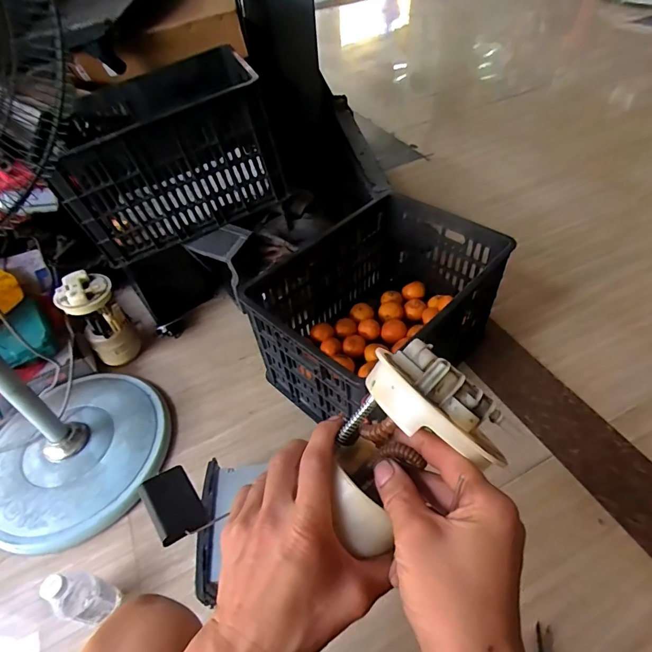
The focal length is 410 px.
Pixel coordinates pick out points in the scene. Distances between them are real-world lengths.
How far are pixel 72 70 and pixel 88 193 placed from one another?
396 mm

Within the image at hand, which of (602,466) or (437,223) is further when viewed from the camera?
(437,223)

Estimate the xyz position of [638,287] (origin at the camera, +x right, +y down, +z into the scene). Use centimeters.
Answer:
(84.0, -10.3, 111.4)

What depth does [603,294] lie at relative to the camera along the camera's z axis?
111.0cm

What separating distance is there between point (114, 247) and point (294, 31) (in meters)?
0.936

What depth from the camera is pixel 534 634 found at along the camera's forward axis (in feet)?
2.075

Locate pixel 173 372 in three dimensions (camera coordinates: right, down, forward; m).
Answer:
(-0.385, 0.117, 1.045)

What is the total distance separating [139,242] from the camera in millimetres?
982

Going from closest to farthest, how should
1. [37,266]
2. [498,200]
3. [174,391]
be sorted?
[174,391]
[37,266]
[498,200]

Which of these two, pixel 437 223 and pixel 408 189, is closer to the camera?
pixel 437 223

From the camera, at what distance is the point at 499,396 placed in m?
0.932

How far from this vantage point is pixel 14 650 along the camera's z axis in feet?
2.193

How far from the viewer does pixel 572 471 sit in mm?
798

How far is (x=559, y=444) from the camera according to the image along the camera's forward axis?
833mm

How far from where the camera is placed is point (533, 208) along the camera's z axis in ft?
4.601

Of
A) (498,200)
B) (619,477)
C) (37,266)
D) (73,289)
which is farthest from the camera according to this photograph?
(498,200)

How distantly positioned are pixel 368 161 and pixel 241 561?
1315mm

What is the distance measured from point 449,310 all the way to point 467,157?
1.160m

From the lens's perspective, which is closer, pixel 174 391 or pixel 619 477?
pixel 619 477

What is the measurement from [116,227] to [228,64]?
1.562ft

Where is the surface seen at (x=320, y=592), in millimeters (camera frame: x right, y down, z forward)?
(-3, 168, 261)

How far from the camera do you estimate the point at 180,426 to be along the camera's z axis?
0.922 metres

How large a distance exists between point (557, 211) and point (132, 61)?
1327mm
